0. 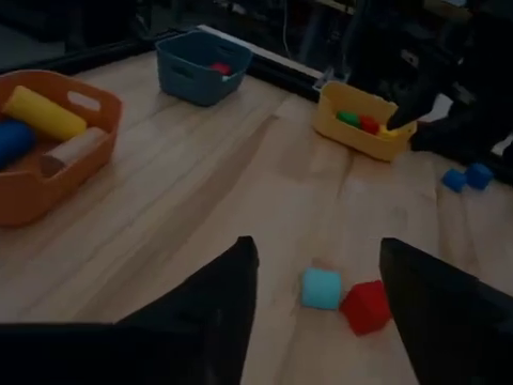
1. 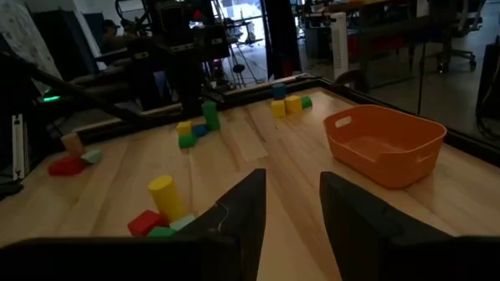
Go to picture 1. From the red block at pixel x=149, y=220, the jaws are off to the right as seen in the photo.
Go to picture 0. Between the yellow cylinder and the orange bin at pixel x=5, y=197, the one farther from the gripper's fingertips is the yellow cylinder.
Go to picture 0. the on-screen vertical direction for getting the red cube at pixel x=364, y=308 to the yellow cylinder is up
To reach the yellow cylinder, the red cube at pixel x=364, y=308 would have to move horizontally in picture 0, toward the left.
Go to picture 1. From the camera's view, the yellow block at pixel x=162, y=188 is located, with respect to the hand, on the left.
